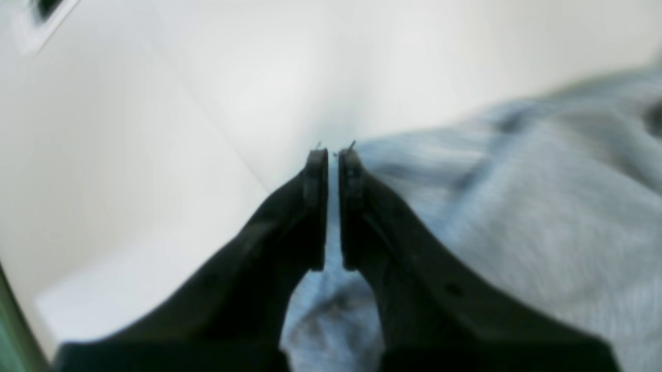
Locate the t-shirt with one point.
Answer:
(542,216)

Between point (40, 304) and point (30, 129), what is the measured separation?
0.159 metres

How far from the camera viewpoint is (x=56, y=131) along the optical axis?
245mm

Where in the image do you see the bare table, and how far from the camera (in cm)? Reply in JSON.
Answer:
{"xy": [207, 77], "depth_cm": 22.3}

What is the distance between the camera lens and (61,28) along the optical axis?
24.0 centimetres

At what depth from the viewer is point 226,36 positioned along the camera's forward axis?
0.717ft

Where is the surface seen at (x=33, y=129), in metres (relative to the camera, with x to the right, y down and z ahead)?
(-0.275, -0.054, 0.249)

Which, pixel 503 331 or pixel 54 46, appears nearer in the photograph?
pixel 503 331

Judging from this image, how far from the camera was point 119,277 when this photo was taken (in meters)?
0.239

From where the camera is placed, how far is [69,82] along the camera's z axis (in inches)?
9.48

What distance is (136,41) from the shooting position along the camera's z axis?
22.8 centimetres

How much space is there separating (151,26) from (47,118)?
0.130 metres

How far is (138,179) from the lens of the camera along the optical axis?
235mm

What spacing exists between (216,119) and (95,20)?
13.9 cm

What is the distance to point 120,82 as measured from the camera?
0.765ft

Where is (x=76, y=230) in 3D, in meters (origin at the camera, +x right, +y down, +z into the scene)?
(-0.229, 0.037, 0.245)

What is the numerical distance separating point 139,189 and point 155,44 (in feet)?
0.395
